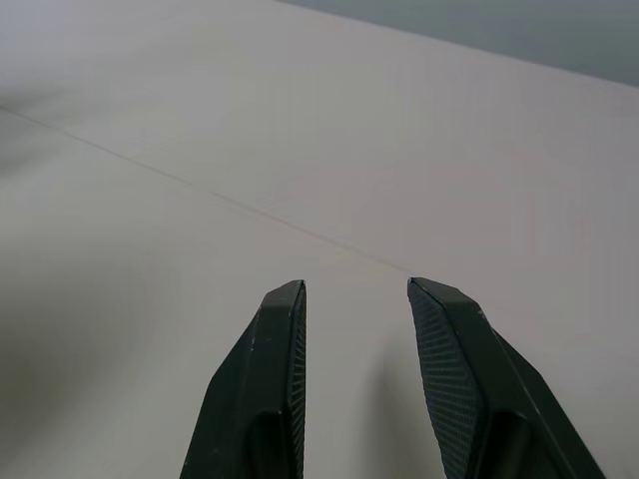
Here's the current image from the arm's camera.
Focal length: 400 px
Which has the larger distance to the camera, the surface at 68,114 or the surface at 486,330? the surface at 68,114
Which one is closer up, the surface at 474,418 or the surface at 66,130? the surface at 474,418
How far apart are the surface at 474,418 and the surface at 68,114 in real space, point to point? 12.1 in
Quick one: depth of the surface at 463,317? 2.9 in
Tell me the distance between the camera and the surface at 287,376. 2.5 in
